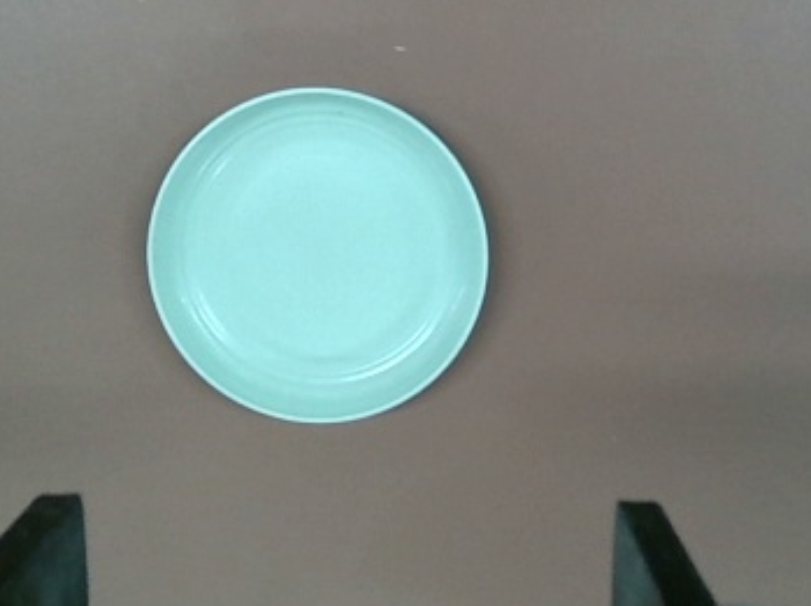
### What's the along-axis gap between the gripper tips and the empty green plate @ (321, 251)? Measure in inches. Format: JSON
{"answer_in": 14.9}

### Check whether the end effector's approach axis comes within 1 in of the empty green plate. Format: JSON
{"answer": false}

